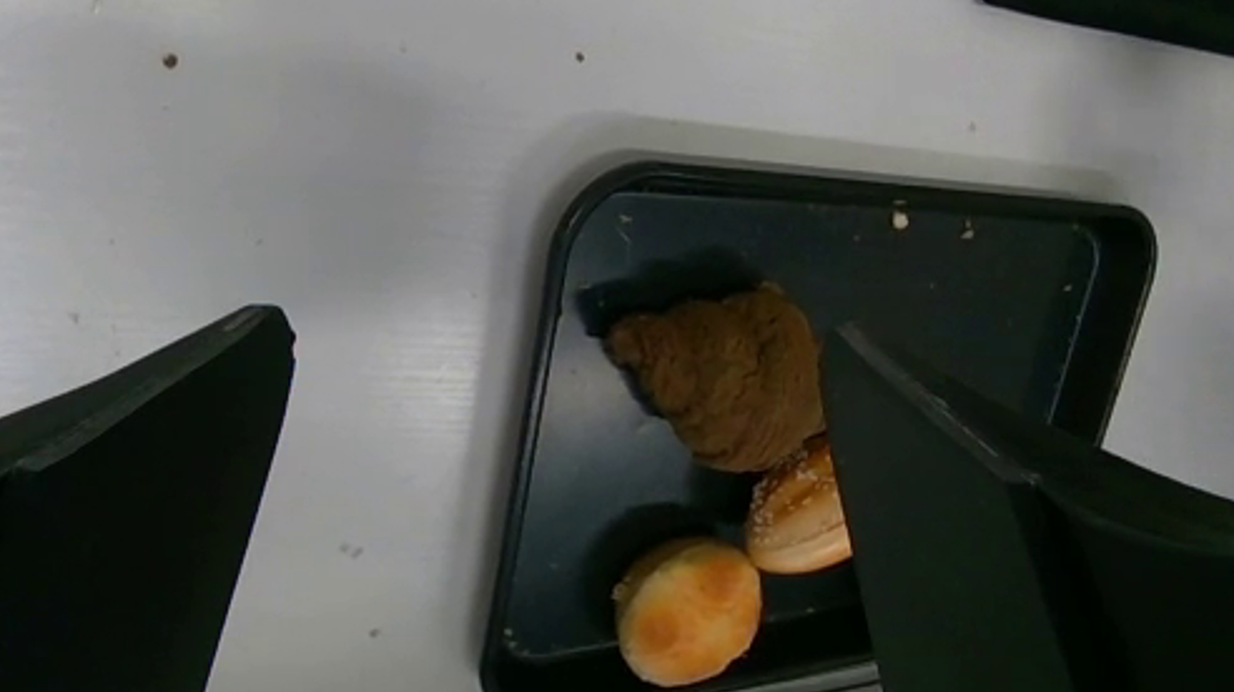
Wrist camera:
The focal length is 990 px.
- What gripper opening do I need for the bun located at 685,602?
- 0.062 m.
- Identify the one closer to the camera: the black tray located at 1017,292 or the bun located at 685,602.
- The bun.
